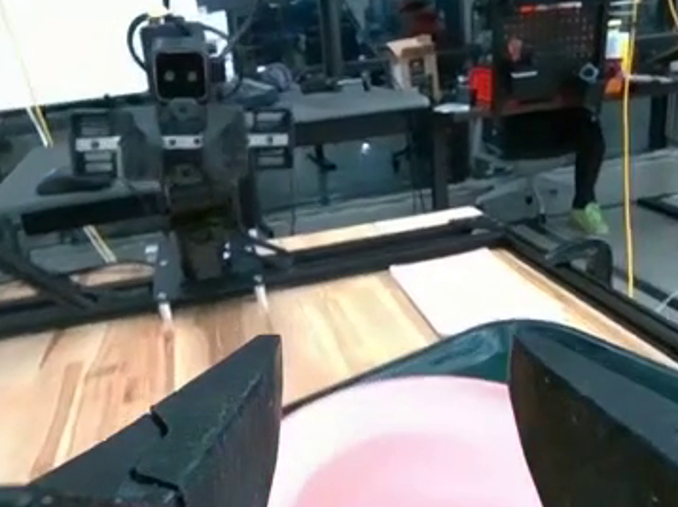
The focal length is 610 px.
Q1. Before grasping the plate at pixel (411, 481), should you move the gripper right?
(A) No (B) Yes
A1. (B)

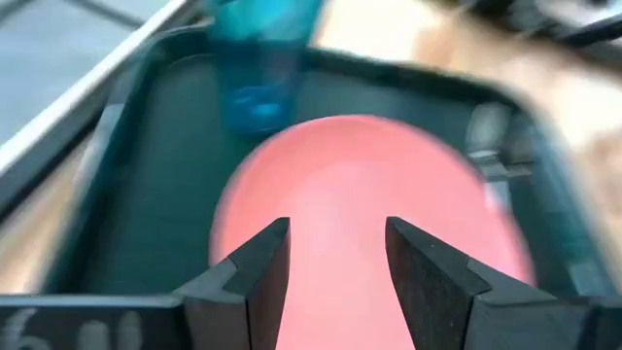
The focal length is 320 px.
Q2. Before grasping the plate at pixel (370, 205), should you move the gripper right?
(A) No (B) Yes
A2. (B)

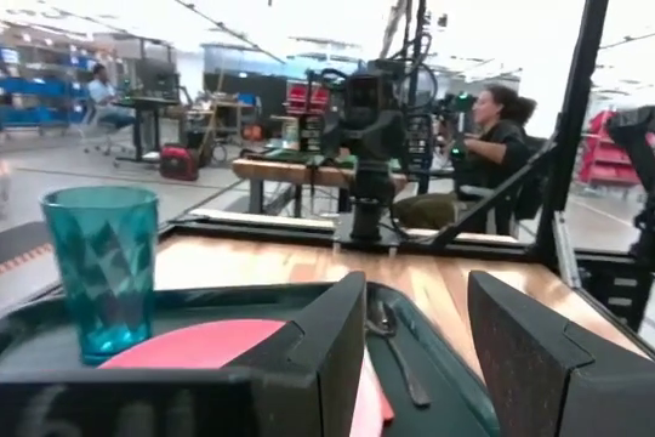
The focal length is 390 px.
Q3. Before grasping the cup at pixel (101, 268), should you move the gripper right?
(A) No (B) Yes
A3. (A)

